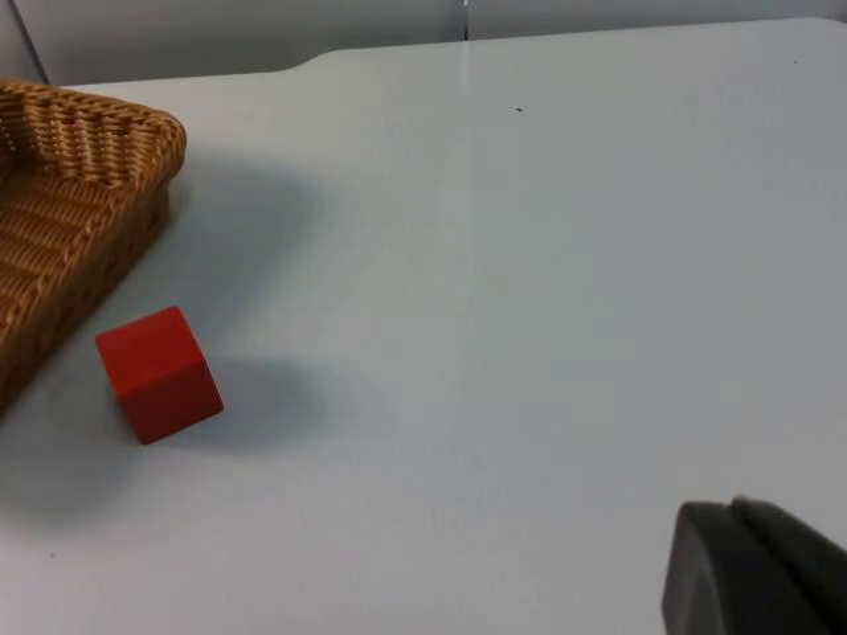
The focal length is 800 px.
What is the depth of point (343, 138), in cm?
65.7
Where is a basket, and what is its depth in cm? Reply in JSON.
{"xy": [89, 162], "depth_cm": 60.8}
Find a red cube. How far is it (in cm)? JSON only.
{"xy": [163, 384], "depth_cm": 44.0}
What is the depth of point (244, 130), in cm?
66.9
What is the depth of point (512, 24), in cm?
76.7
